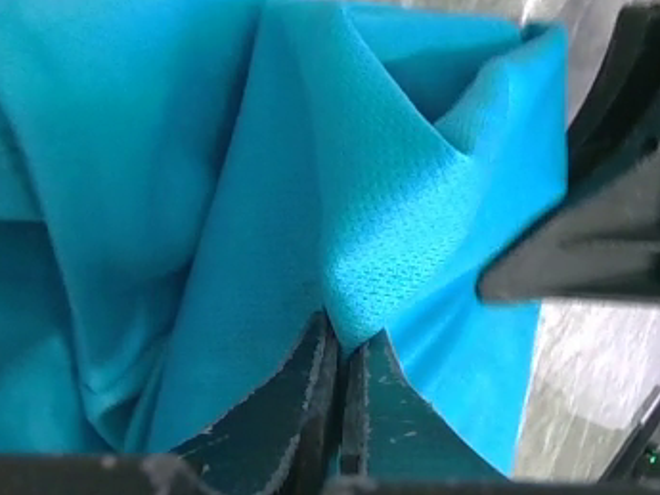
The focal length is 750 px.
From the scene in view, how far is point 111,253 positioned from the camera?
0.490 ft

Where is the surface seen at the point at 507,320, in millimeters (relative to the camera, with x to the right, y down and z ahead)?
(68, 28, 282)

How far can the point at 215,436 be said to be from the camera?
87 mm

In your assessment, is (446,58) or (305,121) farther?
(446,58)

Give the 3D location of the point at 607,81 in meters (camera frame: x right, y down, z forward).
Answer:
(0.105, -0.063, 0.275)

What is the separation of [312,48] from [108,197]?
0.05 m

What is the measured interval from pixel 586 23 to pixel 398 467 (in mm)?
292

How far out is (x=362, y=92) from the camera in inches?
5.54

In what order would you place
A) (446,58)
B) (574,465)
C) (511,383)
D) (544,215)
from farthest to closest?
(574,465) > (511,383) > (544,215) > (446,58)

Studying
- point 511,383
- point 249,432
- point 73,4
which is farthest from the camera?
point 511,383

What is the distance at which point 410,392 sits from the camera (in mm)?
102

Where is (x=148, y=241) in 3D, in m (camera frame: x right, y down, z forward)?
(-0.037, -0.001, 0.154)

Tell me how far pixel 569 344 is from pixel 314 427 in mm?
359

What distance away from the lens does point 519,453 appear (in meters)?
0.40

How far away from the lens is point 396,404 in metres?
0.10

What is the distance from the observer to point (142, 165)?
151 millimetres

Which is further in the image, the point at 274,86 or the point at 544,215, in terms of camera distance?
the point at 544,215

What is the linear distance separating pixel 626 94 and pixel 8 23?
21.5cm

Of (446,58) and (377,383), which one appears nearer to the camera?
(377,383)

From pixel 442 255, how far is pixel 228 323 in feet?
0.14

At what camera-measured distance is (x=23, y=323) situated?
143 millimetres

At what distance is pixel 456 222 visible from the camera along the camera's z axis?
0.14 meters

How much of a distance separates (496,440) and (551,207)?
0.09 m
